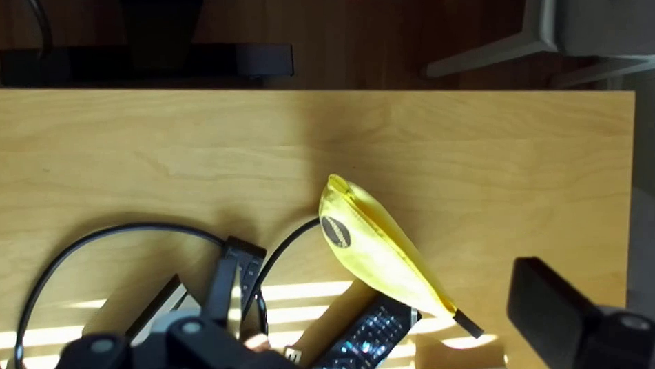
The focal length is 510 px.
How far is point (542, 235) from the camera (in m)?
0.66
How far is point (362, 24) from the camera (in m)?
1.45
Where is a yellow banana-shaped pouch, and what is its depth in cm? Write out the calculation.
Pixel: (375, 250)
Edge pixels: (368, 285), (415, 247)
Size in the image = √((415 − 368)² + (285 − 247)²) = 60 px
Real size ≈ 7.0 cm
Distance = focal length × real size / size in the image = 510 × 7.0 / 60 = 59.5 cm
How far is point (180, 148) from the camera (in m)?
0.53
